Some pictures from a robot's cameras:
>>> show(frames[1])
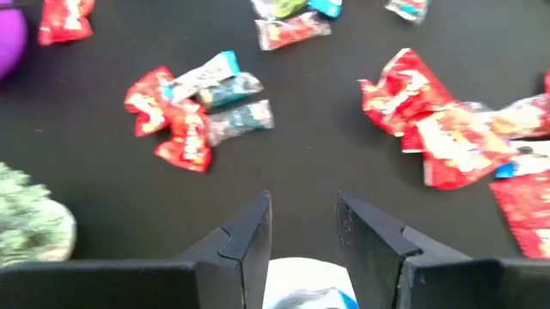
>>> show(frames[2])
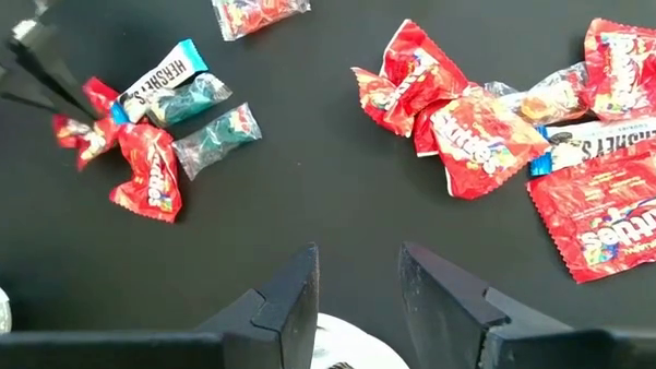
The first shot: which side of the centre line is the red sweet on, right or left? right
